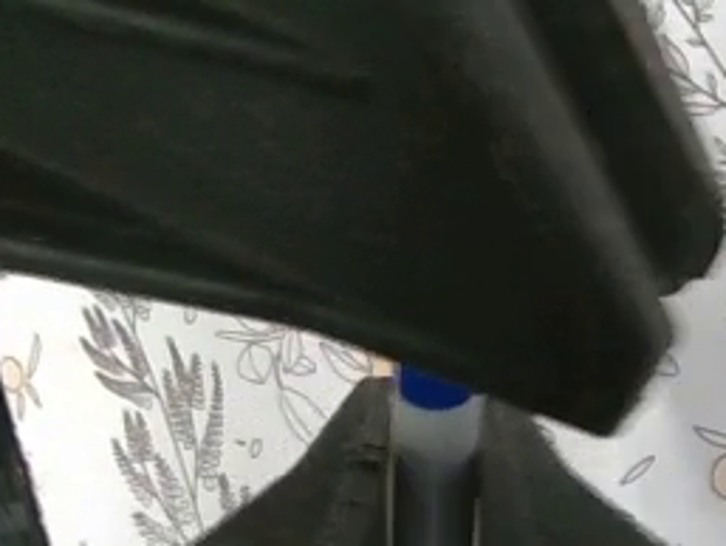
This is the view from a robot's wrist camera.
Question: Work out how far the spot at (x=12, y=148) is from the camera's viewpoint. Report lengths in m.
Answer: 0.094

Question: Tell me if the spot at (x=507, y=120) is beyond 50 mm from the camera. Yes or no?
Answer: Yes

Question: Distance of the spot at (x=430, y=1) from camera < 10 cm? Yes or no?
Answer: Yes

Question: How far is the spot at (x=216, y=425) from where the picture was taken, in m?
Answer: 0.256

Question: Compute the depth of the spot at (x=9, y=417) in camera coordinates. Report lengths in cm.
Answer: 29.0

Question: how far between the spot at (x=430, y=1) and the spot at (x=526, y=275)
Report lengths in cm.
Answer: 2.3

